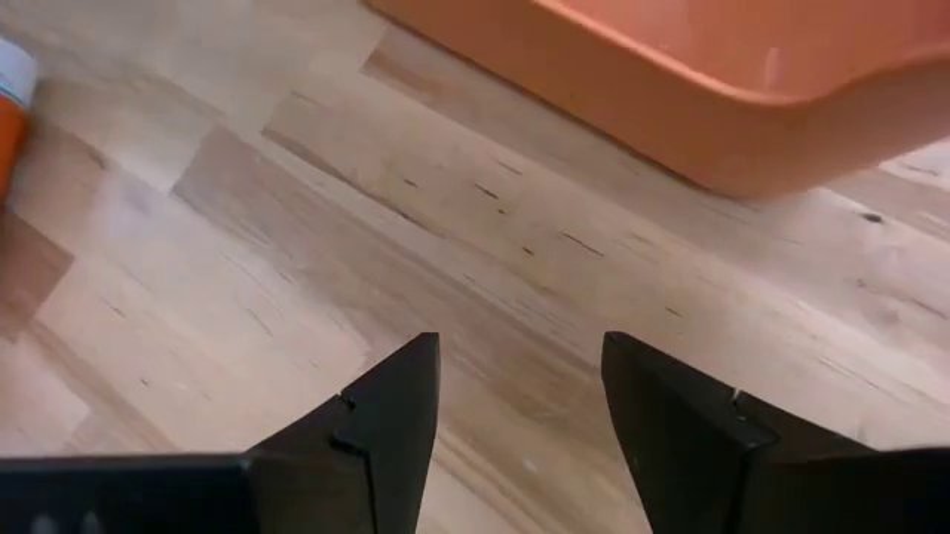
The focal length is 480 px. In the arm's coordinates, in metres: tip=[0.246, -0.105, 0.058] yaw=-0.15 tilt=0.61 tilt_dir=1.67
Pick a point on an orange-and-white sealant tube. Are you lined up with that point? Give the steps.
Orange-and-white sealant tube: pixel (18, 64)
Where the gripper would land if lowered vertically: (546, 363)
Gap right in the image: about -0.225 m
Gap up in the image: about 0.128 m
Image right, in the arm's axes = (cos(yaw), sin(yaw)) = (cos(-0.15), sin(-0.15)) = (0.989, -0.149)
Image up, in the arm's axes = (-sin(yaw), cos(yaw)) = (0.149, 0.989)
Move = gap right * image right + gap up * image up = -0.225 * (0.989, -0.149) + 0.128 * (0.149, 0.989) = (-0.203, 0.160) m
Target = tip + move = (0.246, -0.105) + (-0.203, 0.160) = (0.043, 0.055) m
Length of the move = sqrt((-0.203)^2 + 0.160^2) = 0.258 m
Lined up (within 0.02 m)? 0.258 >= 0.02, so no
